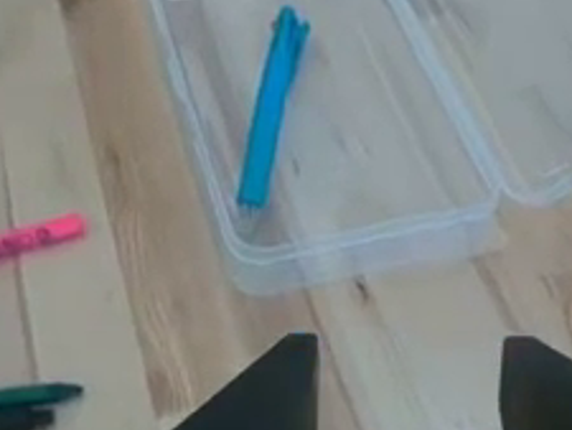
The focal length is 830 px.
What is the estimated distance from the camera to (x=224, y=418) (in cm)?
7.9

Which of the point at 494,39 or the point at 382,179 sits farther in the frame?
the point at 494,39

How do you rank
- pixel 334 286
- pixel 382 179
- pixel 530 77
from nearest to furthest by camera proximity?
1. pixel 334 286
2. pixel 382 179
3. pixel 530 77

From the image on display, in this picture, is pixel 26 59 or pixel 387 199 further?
pixel 26 59

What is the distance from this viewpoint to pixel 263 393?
0.280 feet

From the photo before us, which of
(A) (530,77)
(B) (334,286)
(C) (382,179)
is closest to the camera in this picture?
(B) (334,286)

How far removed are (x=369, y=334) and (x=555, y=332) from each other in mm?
82

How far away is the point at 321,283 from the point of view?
1.242ft

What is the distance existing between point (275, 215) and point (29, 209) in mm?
120

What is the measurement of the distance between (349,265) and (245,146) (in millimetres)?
87

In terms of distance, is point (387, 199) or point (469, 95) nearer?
point (387, 199)

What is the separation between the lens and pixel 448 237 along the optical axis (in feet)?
1.272

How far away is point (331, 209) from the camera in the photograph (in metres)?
0.400

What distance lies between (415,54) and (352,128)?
6.2 cm

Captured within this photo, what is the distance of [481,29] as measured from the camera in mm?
460

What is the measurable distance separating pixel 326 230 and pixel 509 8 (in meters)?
0.181

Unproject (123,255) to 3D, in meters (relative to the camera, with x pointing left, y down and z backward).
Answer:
(0.075, 0.019, -0.392)

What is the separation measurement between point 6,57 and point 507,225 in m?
0.285

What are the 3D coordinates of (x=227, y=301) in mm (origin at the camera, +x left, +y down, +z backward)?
(26, 39, -377)

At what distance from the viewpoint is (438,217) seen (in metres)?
0.392

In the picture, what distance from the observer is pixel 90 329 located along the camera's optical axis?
373mm

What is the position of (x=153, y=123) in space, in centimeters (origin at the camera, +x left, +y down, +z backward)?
(6.8, -4.7, -43.5)

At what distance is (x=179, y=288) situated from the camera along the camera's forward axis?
0.381m
